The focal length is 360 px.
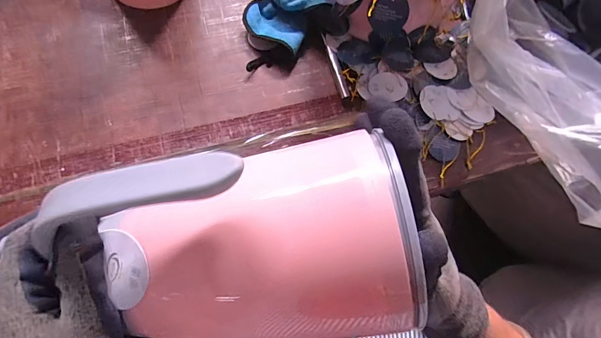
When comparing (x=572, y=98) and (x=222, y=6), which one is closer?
(x=572, y=98)

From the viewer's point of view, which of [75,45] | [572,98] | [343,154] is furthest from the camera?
[75,45]

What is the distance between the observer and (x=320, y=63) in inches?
21.06

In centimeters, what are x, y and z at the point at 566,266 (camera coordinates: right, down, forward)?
(59.1, 21.6, 81.8)

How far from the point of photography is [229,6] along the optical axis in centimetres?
55.9

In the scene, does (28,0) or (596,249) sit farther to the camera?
(596,249)

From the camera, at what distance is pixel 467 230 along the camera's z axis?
113.8cm

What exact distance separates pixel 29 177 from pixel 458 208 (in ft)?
3.63

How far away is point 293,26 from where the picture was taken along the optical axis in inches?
21.47

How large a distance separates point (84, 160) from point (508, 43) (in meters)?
0.54

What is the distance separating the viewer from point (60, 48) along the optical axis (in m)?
0.51

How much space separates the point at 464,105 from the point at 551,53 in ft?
0.40

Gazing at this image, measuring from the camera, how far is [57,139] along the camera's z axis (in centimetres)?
46.1

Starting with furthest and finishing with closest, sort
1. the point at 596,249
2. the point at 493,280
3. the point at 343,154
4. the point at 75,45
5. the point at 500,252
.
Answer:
1. the point at 500,252
2. the point at 493,280
3. the point at 596,249
4. the point at 75,45
5. the point at 343,154

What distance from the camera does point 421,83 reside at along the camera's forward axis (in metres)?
0.51

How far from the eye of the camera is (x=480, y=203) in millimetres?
1007

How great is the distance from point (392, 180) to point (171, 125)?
1.199 ft

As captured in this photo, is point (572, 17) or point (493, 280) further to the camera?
point (493, 280)

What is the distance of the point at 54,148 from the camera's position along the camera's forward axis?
0.46m

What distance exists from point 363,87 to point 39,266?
1.399 feet

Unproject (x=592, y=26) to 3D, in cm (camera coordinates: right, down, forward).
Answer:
(43.6, -21.4, 53.6)

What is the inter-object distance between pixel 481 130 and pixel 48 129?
59.7 cm

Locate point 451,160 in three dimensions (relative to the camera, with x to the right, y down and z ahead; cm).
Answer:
(20.6, -1.2, 49.2)
